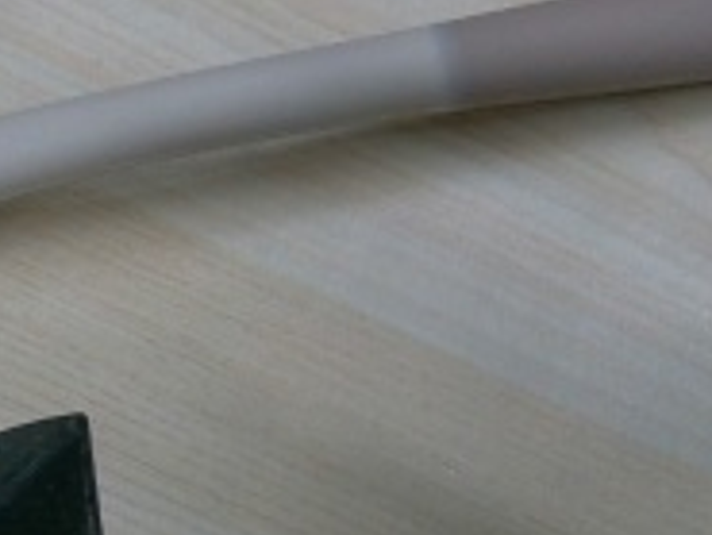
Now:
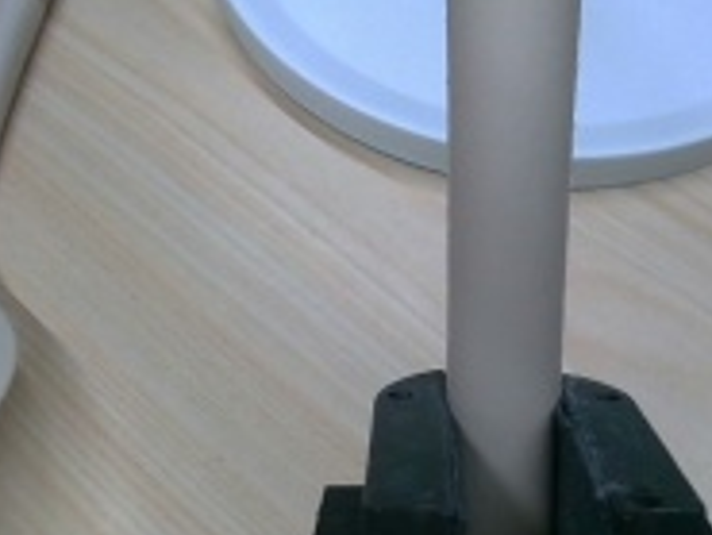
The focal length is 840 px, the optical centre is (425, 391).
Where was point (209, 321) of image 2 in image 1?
out of view
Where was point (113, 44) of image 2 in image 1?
out of view
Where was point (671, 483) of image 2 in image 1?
on the gripper
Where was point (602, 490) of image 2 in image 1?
on the gripper
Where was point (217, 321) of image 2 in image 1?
out of view
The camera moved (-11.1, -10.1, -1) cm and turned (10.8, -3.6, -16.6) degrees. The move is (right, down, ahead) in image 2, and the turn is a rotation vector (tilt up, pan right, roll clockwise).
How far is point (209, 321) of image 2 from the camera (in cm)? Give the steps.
Same point in image 1: out of view, so can't triangulate
Estimated depth ≈ 21.1 cm
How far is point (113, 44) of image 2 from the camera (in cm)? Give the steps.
Same point in image 1: out of view, so can't triangulate
Estimated depth ≈ 24.6 cm
